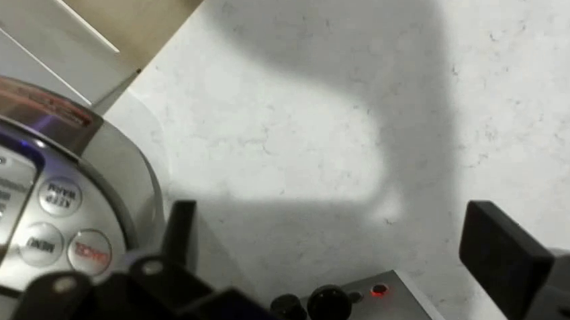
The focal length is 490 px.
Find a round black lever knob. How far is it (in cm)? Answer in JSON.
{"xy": [287, 301], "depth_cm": 39.6}
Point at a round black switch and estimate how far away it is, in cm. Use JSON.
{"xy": [329, 302], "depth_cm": 38.8}
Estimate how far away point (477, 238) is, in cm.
15.0
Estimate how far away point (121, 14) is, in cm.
112.1
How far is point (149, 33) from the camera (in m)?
1.138
